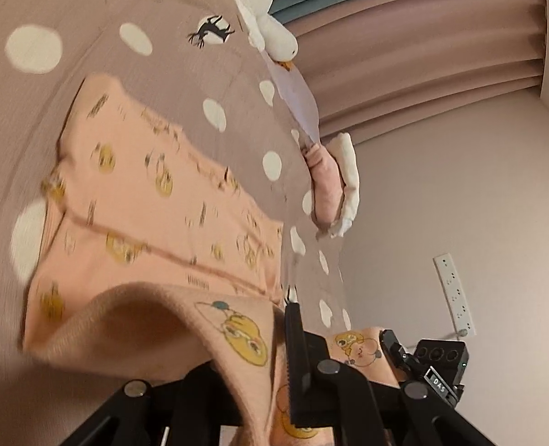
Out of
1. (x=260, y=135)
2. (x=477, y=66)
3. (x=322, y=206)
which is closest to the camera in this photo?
(x=260, y=135)

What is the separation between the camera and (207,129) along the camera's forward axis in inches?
16.71

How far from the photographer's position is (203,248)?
0.968 feet

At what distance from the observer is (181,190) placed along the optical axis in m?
0.30

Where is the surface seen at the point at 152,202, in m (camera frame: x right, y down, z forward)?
(-0.114, -0.020, 0.245)

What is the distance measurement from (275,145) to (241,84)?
16.9 cm

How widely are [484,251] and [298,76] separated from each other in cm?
120.1

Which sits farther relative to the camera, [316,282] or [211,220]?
[316,282]

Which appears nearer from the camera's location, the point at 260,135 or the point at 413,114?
the point at 260,135

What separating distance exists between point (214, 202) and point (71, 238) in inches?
8.21

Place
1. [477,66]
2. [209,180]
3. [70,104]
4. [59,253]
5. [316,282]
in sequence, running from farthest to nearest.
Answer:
[477,66] → [316,282] → [209,180] → [70,104] → [59,253]

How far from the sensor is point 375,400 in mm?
61

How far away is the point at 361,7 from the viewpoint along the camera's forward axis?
964 millimetres

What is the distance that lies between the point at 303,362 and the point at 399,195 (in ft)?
4.95

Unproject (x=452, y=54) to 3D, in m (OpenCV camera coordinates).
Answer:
(0.998, -0.988, 1.147)

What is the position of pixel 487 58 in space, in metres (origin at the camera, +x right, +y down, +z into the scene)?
(1.265, -1.030, 1.099)

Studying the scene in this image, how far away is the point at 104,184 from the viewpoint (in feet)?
0.62

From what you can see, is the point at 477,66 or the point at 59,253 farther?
the point at 477,66

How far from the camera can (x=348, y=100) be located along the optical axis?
1.44 meters

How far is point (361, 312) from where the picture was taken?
48.23 inches

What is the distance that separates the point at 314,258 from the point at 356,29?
1144 millimetres

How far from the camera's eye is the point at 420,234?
1.26 metres

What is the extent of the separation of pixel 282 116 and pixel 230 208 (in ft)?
1.26
